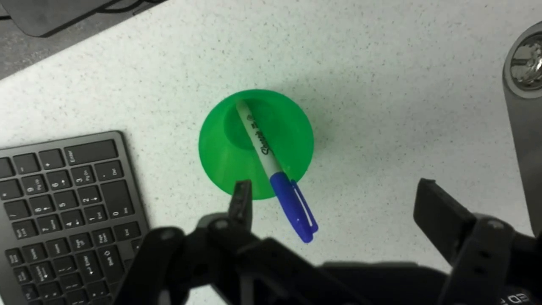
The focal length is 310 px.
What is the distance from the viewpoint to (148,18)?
0.824 ft

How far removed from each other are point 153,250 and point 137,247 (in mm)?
225

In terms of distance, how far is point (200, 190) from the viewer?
0.977 feet

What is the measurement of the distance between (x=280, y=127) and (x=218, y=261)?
0.597ft

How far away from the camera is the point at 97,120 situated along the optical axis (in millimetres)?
269

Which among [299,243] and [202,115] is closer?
[202,115]

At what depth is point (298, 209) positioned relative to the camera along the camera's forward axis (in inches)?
7.78

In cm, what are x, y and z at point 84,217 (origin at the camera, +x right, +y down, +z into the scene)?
(-17.1, 5.8, 28.2)

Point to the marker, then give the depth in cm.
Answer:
(291,207), 19.9 cm

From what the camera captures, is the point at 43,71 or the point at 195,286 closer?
the point at 195,286

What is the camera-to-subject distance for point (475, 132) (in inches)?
12.35

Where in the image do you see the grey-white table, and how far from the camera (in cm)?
(380, 85), 28.8 cm

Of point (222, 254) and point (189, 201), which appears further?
point (189, 201)

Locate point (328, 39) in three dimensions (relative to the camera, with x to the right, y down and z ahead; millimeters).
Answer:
(49, -99, 270)

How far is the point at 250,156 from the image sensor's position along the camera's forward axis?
277mm

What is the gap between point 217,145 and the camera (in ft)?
0.835

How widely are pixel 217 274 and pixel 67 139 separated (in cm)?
21.8

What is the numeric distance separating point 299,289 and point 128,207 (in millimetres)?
251

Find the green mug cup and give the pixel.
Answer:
[220, 165]

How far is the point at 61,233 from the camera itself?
281 millimetres
